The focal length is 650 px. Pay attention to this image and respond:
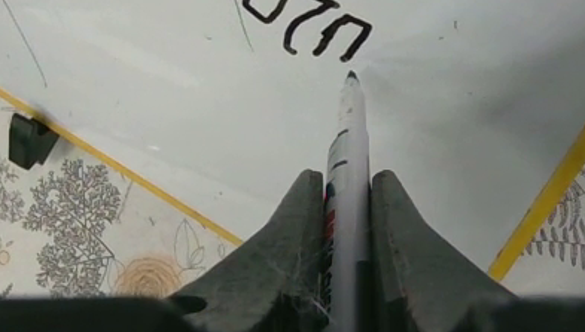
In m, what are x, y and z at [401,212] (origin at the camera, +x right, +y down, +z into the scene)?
(0.019, 0.008, 0.115)

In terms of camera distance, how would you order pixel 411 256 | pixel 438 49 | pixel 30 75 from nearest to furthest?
pixel 411 256
pixel 438 49
pixel 30 75

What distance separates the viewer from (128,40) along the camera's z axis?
0.857 feet

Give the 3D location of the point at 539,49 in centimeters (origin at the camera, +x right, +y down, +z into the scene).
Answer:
(6.5, -3.0, 16.2)

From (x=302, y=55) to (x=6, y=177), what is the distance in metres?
0.245

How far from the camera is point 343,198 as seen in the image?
5.15 inches

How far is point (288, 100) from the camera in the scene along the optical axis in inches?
9.03

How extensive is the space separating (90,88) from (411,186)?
6.42 inches

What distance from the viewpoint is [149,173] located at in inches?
12.80

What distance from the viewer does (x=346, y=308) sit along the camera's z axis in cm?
10.2

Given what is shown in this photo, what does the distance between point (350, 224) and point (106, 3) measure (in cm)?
17.3

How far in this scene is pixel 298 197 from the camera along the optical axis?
12.6cm

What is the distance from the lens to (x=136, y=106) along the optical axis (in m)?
0.291

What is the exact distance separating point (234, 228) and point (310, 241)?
21.2 centimetres

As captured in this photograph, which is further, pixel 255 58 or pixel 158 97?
pixel 158 97

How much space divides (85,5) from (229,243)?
0.145m

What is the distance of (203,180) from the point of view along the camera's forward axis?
30.0 cm

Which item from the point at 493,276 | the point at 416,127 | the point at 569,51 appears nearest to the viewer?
the point at 569,51

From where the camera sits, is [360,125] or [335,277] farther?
[360,125]

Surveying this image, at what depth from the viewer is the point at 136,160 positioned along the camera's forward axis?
1.063ft

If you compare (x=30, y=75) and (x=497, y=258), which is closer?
(x=497, y=258)

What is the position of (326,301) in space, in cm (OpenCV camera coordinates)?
(0.6, 2.1, 10.5)

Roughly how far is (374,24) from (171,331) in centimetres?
15.9
